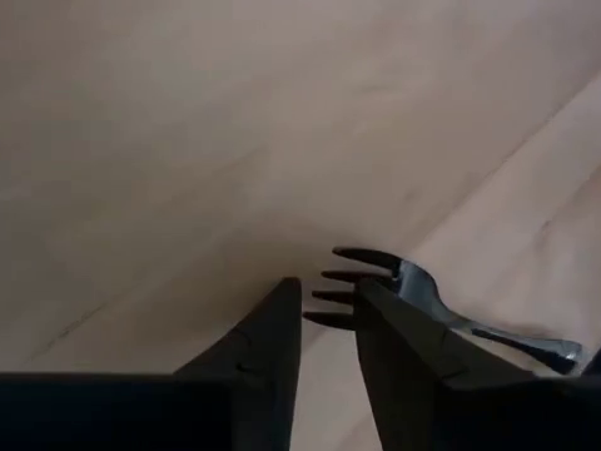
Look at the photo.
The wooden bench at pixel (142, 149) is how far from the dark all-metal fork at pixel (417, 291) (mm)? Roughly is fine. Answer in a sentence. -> The distance is about 104 millimeters.
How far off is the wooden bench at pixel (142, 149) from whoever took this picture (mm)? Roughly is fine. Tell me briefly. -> Looks like 81 millimeters.
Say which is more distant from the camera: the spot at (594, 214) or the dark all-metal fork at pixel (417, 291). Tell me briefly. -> The spot at (594, 214).
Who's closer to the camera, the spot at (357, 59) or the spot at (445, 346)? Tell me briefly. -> Looks like the spot at (445, 346).
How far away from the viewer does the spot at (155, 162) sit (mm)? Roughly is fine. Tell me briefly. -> Depth: 83 millimeters.
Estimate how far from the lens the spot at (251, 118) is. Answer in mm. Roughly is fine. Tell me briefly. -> Close to 92 millimeters.
